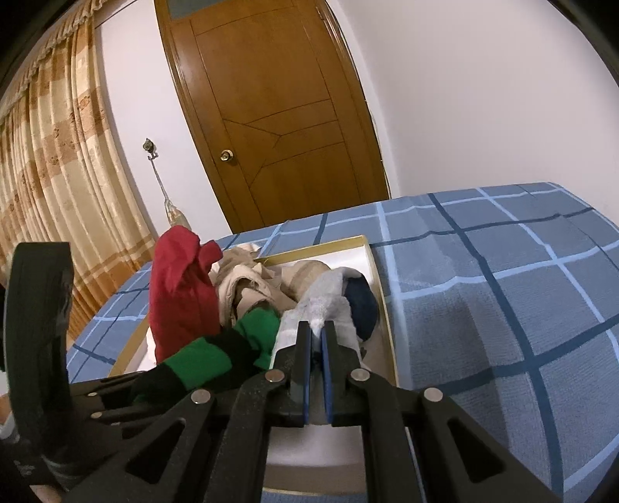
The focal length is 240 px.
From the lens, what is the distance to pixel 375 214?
398 mm

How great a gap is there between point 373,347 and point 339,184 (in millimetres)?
1169

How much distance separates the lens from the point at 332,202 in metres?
1.268

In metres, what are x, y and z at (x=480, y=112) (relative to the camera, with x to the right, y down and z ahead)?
(0.481, -0.442, 0.440)

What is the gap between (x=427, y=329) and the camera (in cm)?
17.6

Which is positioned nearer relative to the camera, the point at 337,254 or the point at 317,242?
the point at 337,254

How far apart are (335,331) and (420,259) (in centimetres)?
18.1

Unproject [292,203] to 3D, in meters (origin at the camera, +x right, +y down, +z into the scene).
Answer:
(-0.103, -0.341, 1.239)

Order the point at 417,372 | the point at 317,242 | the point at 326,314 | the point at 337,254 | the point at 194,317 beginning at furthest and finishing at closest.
the point at 317,242 → the point at 337,254 → the point at 194,317 → the point at 417,372 → the point at 326,314

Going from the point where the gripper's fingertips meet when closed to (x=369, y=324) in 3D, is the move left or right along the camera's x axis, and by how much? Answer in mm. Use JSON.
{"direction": "right", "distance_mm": 41}

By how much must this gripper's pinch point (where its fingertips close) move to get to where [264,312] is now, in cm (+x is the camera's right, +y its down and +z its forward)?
(-3.5, -0.4, 4.0)

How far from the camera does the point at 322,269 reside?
0.234m

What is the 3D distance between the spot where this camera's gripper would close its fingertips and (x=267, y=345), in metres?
0.049

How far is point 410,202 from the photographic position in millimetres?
398

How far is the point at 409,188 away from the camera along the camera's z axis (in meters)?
1.128

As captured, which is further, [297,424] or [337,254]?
[337,254]

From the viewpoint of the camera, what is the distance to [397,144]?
104.3 centimetres

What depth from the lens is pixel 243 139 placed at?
103.8 cm

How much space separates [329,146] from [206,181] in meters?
0.662

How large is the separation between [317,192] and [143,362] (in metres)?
1.150

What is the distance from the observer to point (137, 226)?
3.422 feet

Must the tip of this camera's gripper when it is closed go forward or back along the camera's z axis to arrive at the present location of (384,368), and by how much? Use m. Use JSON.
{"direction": "forward", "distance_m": 0.029}

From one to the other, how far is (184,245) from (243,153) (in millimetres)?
1067

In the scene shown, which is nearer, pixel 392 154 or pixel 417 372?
pixel 417 372

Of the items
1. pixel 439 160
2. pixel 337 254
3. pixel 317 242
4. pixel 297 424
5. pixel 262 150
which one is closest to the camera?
pixel 297 424

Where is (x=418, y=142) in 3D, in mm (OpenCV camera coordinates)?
(463, -540, 860)

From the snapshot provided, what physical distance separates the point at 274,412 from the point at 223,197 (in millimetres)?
1256
